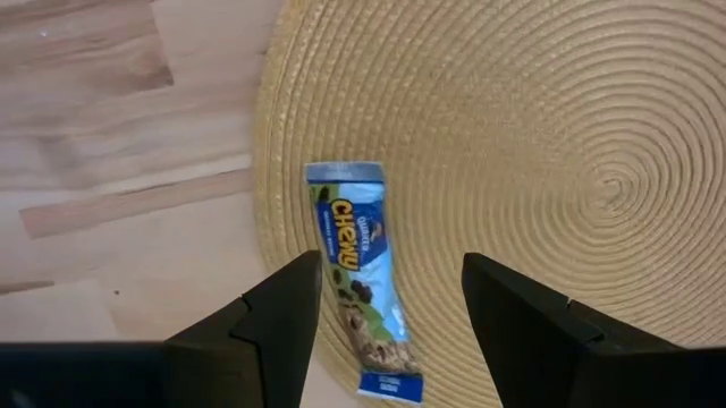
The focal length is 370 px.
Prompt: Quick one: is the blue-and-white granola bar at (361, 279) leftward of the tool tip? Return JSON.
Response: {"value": true}

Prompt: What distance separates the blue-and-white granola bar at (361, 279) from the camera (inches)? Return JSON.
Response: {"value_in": 7.4}

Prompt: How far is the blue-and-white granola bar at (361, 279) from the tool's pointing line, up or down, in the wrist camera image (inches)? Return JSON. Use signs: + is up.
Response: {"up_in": -1.7}

